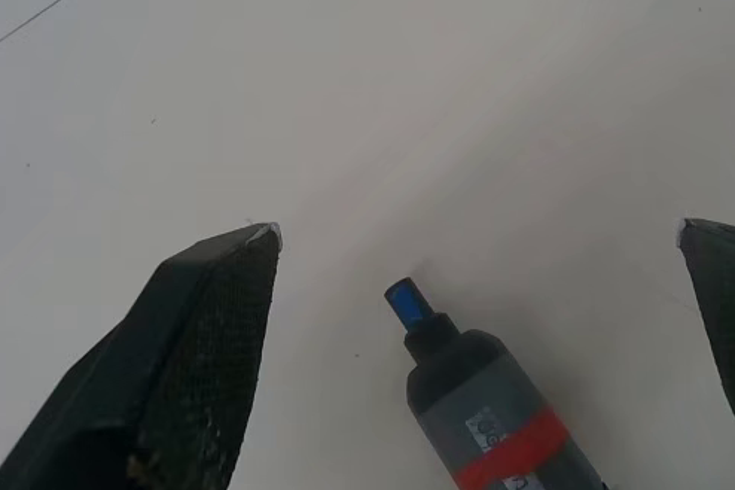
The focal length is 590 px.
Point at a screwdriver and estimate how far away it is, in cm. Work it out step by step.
Location: (500, 440)
Edges: (442, 463), (542, 395)
Apparent size = √((542 − 442)² + (463 − 395)²) = 121 px
Physical size ≈ 3.1 cm
Depth = focal length × physical size ÷ apparent size = 590 × 3.1 ÷ 121 = 15.1 cm
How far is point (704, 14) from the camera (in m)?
0.200
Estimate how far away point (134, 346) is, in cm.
6.2
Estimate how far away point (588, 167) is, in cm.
18.9
